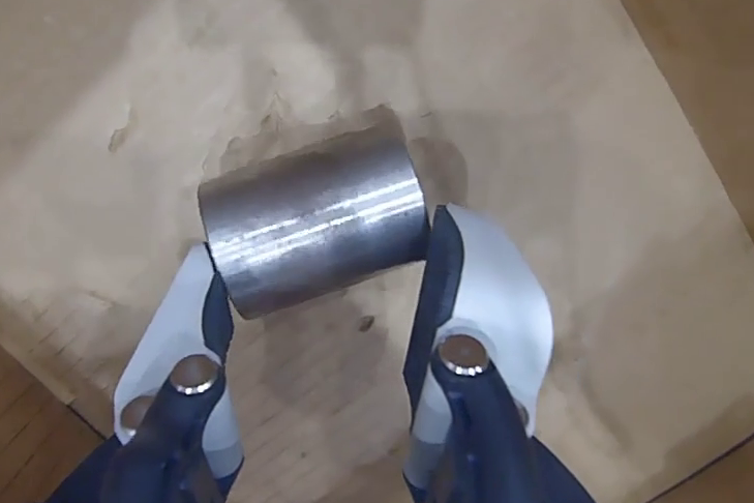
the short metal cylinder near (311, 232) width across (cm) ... 3
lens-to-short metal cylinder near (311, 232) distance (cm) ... 11
